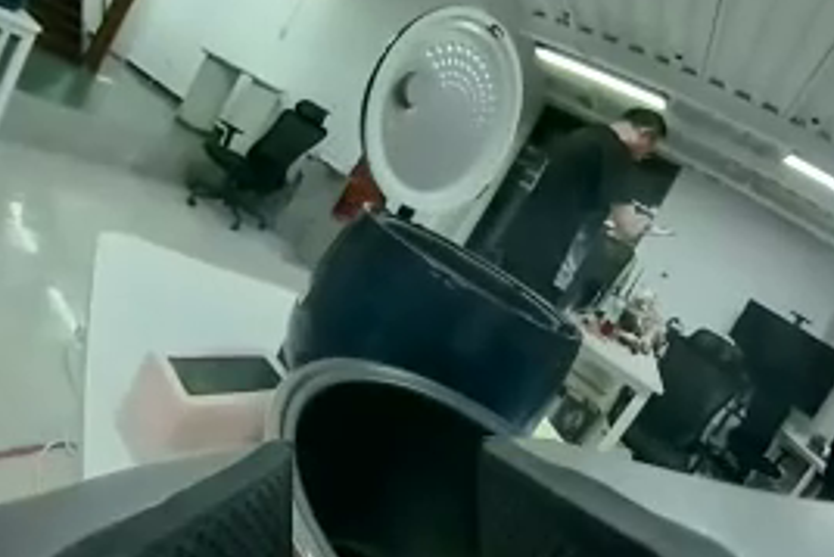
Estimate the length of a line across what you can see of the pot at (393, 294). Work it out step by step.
Physical size ≈ 25.1 cm
Opposite edges: (311, 281), (574, 360)
Size in pixels = √((574 - 311)² + (360 - 281)²) = 275 px
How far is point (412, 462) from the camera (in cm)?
29.4
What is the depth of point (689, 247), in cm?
423.0
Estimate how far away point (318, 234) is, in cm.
338.4
